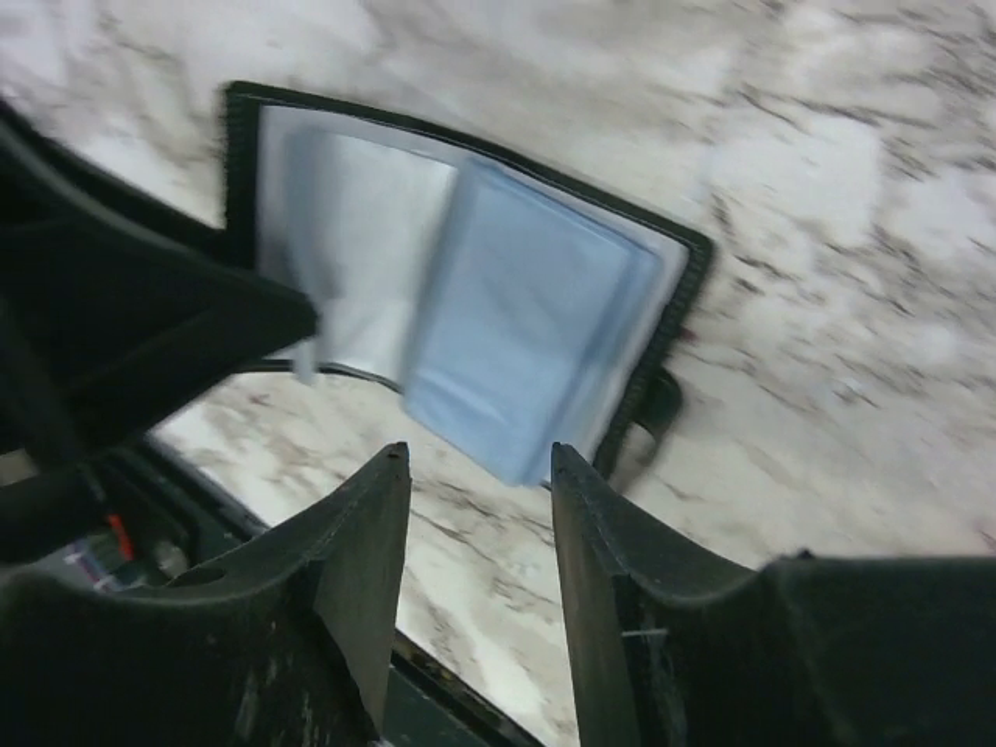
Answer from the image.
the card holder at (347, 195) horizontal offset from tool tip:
Left: 1.9 inches
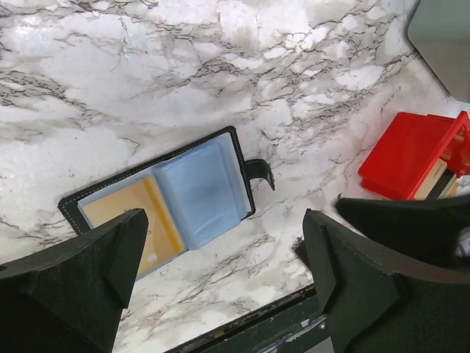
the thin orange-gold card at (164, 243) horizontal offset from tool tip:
Left: 2.4 inches
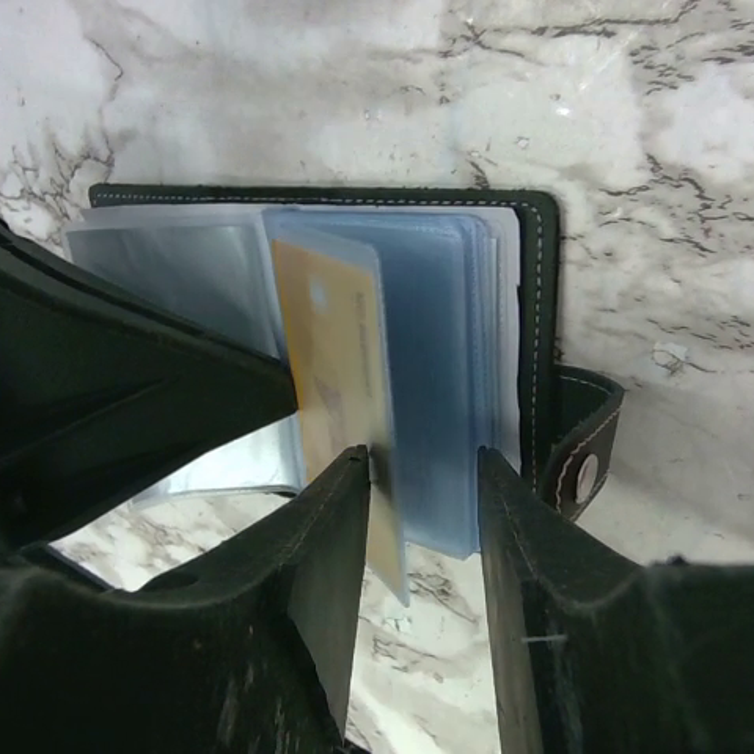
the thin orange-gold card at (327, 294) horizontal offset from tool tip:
Left: 0.9 inches
